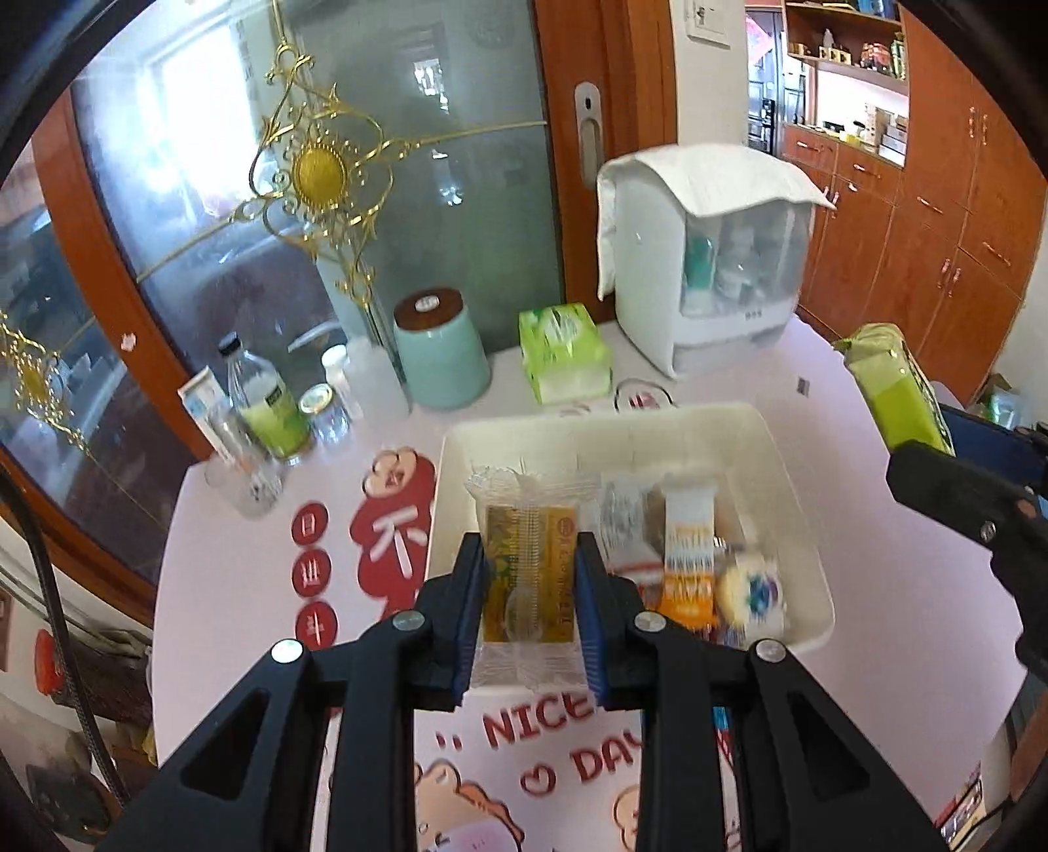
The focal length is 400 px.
**Question:** If you index the photo as a matrix with rows counted from the top, does the green tissue pack seen at x=564, y=354 sit in a later row than the orange packet seen at x=685, y=564? Return JSON.
**Answer:** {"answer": "no"}

**Question:** Filling the blank in 'the white covered appliance seen at x=708, y=263 is to the ___ of the mint canister seen at x=439, y=354', which word makes it false, left or right? Return JSON.
**Answer:** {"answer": "left"}

**Question:** From which side should air be blown at the white covered appliance seen at x=708, y=263 to move it away from the photo's middle, left or right? Return JSON.
**Answer:** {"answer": "left"}

